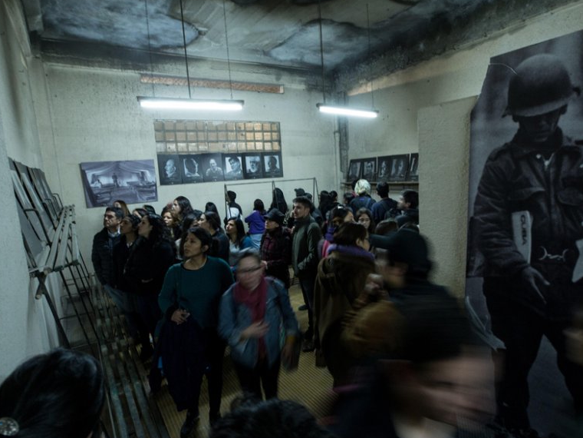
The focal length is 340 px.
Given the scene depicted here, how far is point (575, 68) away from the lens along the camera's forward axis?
5.37 ft

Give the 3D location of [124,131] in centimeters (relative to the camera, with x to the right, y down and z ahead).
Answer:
(-370, -195, 771)

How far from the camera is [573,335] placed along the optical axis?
3.89 ft

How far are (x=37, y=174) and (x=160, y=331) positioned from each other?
2.97 meters

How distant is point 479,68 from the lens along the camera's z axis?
6428 mm

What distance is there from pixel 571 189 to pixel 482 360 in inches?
48.4

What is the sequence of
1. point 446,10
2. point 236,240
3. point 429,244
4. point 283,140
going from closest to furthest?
point 429,244
point 236,240
point 446,10
point 283,140

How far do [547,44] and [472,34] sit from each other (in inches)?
228

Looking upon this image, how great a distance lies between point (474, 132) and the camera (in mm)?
2074

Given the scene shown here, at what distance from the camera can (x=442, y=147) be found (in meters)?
2.26

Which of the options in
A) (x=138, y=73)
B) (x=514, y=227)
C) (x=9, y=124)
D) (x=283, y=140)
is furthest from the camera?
(x=283, y=140)

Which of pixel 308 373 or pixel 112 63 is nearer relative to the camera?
pixel 308 373

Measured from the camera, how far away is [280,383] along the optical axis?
334cm

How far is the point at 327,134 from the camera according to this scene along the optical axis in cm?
1018

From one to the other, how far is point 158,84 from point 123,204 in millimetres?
3480

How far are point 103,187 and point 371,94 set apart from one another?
6933 mm

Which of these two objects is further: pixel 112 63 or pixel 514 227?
pixel 112 63

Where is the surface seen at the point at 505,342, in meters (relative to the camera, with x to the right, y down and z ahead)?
(1.37, 0.79, 2.08)

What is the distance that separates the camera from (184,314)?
261 centimetres

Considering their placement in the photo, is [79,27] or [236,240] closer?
[236,240]

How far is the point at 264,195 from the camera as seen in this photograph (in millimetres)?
9275

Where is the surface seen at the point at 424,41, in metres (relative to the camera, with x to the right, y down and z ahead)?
(2.96, -3.92, 7.35)

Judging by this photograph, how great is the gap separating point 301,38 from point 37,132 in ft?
18.4
